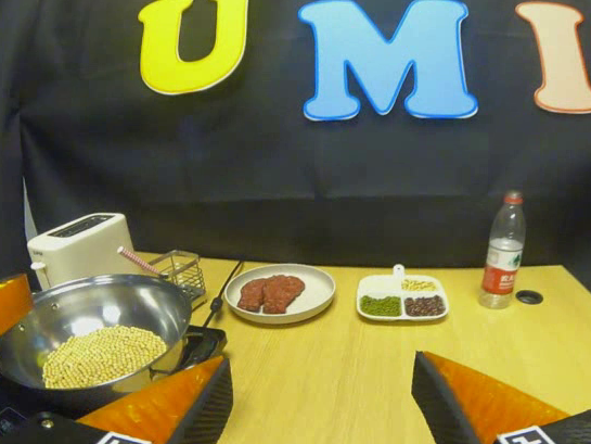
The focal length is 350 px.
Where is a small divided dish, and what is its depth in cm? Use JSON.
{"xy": [388, 284], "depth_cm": 65.5}
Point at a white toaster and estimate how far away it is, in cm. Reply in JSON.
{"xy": [76, 250], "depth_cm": 54.1}
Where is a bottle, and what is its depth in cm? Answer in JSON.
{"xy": [510, 223], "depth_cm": 51.8}
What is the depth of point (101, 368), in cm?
30.7
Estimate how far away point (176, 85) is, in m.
0.728
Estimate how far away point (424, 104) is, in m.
0.643
